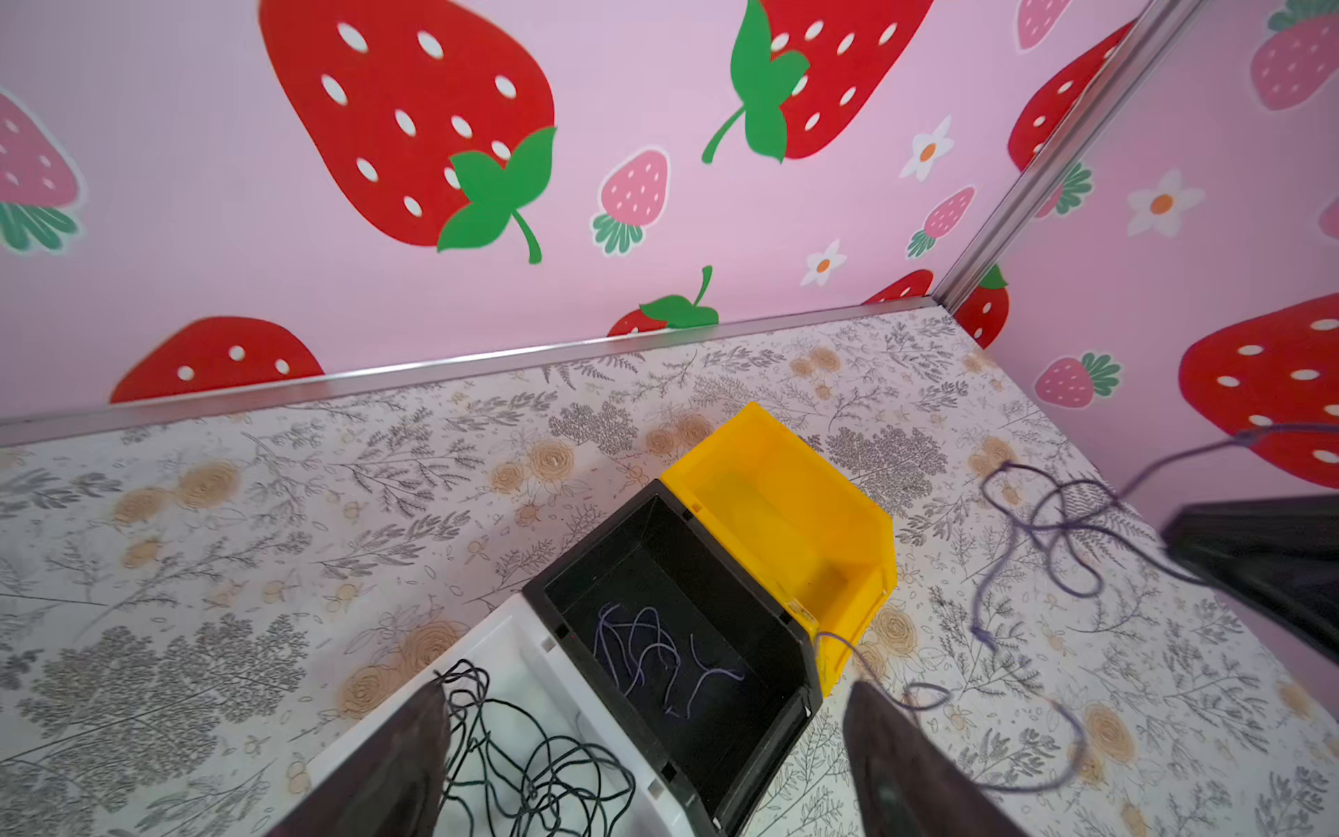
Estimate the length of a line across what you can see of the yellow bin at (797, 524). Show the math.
Real span ~ 18.4 cm
Edges: (712, 434), (880, 608)
Span in pixels = sqrt((880 - 712)**2 + (608 - 434)**2) = 242 px
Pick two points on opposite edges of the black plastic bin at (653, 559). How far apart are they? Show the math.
Real span ~ 11.9 cm
Edges: (614, 716), (774, 600)
Span in pixels = sqrt((774 - 614)**2 + (716 - 600)**2) = 198 px
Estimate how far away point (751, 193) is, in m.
0.477
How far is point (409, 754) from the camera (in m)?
0.077
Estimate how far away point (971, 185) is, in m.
0.587
